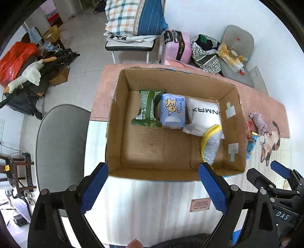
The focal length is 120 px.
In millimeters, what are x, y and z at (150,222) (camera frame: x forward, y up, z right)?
(282, -290, -8)

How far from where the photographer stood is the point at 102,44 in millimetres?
1308

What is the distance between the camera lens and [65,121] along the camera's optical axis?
0.926 feet

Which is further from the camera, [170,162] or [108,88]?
[108,88]

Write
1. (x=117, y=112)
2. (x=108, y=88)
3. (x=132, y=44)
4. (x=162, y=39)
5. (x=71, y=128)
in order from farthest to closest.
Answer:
(x=162, y=39) > (x=132, y=44) > (x=108, y=88) > (x=71, y=128) > (x=117, y=112)

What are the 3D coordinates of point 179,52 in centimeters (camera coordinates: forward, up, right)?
(76.9, 62.0, 21.8)

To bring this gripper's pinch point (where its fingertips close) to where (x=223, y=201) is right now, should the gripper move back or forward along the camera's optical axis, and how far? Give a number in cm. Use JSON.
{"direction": "back", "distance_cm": 7.1}

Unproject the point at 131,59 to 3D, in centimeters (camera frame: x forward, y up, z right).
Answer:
(124.4, 87.5, -26.3)

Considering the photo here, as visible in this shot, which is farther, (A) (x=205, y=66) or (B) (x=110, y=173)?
(A) (x=205, y=66)

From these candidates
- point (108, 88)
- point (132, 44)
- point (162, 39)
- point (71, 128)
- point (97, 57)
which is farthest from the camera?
point (97, 57)

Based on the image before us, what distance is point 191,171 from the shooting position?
29.7 cm

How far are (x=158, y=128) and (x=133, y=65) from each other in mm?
257

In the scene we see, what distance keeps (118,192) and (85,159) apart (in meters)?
0.142

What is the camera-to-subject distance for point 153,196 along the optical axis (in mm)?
302

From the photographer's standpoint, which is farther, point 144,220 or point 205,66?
point 205,66

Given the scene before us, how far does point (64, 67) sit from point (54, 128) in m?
1.490

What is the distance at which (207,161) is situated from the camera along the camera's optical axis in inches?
11.25

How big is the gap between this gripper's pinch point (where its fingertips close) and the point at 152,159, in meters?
0.190

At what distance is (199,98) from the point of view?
36.3 centimetres

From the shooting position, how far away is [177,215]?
29.1 centimetres

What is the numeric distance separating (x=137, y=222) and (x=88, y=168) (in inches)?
9.09

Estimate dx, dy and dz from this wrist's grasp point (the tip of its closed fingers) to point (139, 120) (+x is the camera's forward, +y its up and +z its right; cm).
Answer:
(17.2, 5.9, -3.5)

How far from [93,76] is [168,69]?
128.0 centimetres

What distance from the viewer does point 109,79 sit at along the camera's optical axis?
1.217ft

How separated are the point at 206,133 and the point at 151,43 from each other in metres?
0.889

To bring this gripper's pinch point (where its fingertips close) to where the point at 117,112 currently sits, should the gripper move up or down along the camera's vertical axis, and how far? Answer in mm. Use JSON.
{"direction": "up", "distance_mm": 76}

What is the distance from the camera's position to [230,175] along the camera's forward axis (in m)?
0.210
